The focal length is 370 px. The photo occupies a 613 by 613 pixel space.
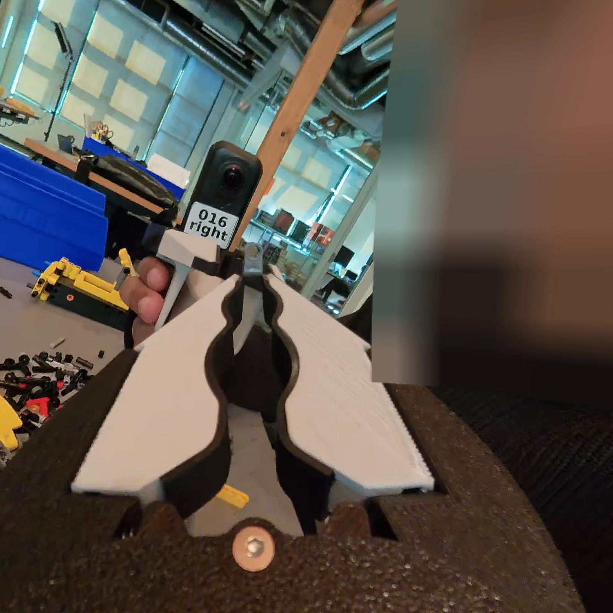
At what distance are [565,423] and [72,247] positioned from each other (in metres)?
0.532

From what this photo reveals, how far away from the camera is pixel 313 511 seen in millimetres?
75

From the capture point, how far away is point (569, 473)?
26.0 cm

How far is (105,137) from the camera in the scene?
2245 millimetres

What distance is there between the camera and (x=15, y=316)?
12.77 inches

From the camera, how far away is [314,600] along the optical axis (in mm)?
46

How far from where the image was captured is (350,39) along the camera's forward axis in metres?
2.957

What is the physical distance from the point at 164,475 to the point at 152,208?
1.745 metres

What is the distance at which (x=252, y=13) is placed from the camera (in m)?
4.133

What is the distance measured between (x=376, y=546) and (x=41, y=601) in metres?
0.045

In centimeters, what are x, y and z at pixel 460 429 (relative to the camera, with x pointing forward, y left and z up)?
(7.9, -3.0, -2.5)

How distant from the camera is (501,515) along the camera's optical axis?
0.064 meters

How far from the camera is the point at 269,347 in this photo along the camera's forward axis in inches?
16.57

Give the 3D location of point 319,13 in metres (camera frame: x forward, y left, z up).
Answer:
(3.704, -0.077, 2.853)

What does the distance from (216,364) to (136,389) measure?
22 mm

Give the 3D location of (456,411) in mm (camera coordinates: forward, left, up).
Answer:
(319, -119, -87)

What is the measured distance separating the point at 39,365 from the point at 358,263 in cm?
488.6
